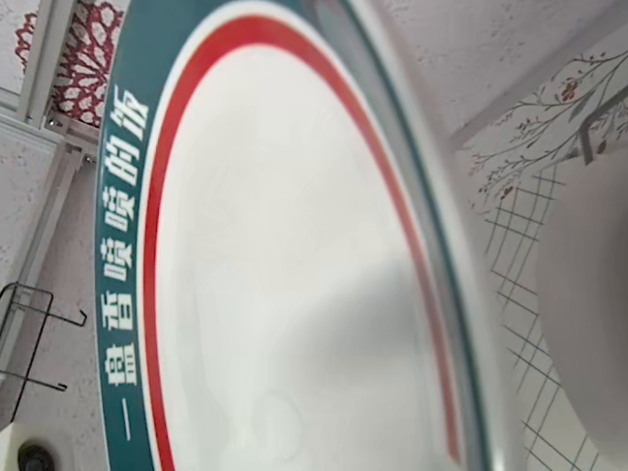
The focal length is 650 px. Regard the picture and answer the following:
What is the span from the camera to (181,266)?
0.651 feet

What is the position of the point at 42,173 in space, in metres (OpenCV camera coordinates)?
(-0.332, -0.071, 0.757)

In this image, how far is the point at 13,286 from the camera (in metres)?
0.672

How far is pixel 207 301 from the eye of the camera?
0.618 ft

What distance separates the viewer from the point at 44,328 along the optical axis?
0.698 meters

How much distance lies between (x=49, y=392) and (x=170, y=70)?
1.973ft

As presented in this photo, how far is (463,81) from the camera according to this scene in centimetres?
66.7

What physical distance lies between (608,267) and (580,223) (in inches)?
0.87

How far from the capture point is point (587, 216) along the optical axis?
0.276m

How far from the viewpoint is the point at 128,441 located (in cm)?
22.2

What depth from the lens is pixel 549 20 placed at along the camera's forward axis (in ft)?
1.949

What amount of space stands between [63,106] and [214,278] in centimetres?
65.4

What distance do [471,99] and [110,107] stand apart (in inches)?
21.29

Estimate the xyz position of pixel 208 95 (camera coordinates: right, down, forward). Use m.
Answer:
(-0.027, -0.033, 0.161)

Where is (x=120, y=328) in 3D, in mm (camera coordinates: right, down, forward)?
(-70, 30, 226)

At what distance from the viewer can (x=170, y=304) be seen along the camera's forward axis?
0.207 meters

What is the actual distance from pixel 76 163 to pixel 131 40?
0.637 meters
